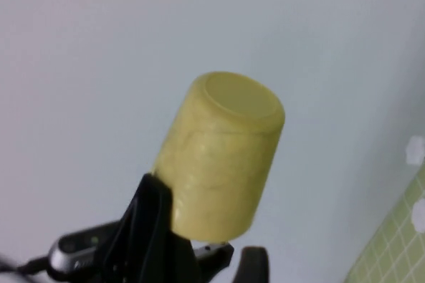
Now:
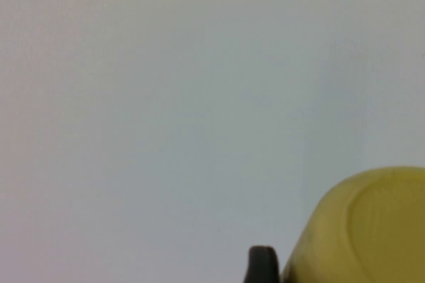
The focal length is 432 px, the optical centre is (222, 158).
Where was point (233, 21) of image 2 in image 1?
out of view
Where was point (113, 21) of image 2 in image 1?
out of view
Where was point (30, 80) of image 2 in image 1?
out of view
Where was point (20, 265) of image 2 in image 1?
out of view
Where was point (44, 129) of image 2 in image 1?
out of view
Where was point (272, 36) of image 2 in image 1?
out of view
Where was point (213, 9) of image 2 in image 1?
out of view
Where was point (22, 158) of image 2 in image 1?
out of view
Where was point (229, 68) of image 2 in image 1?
out of view
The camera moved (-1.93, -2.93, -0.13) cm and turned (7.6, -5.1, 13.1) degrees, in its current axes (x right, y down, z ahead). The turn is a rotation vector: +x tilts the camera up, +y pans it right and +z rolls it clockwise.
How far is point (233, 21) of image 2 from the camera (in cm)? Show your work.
Same point in image 1: out of view, so can't triangulate
Depth by eye ≈ 45.4 cm
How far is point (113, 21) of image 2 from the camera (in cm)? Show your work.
Same point in image 1: out of view, so can't triangulate
Depth by eye ≈ 44.9 cm
